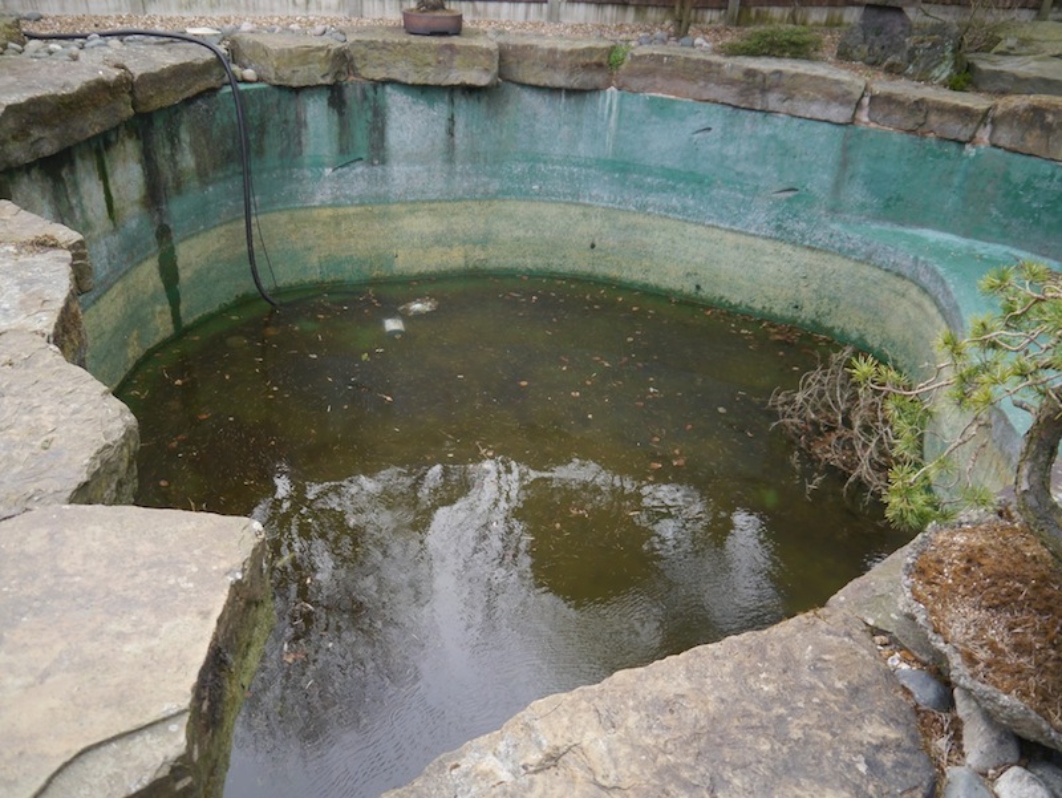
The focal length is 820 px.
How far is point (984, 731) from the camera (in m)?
1.926
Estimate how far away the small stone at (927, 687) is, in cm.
210.0
